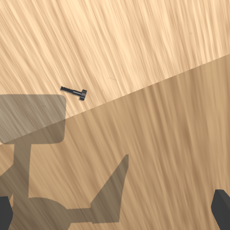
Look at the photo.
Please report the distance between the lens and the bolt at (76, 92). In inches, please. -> I'd say 7.8 in.
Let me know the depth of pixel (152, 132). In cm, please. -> It's 23.4 cm away.
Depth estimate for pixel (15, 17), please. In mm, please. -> Approximately 174 mm.
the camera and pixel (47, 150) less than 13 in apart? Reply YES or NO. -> YES.
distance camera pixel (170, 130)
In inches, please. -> Somewhere near 9.2 in.
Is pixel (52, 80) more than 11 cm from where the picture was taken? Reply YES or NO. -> YES.
